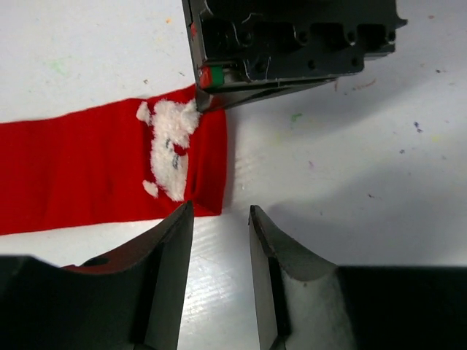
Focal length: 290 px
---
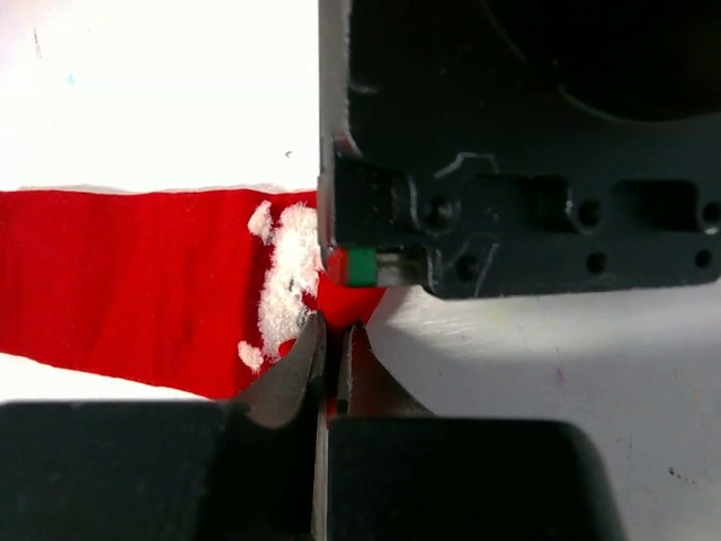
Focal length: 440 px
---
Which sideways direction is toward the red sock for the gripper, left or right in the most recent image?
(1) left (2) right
(1) left
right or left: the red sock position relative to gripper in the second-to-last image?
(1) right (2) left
(2) left
